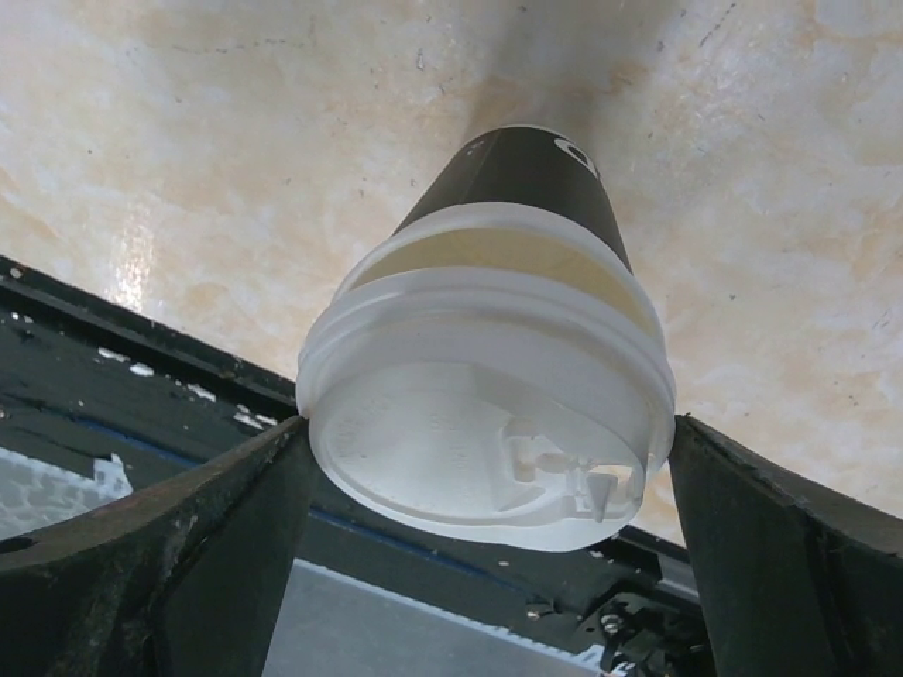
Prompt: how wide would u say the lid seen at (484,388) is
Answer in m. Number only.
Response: 0.081

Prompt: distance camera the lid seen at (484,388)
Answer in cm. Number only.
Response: 11.7

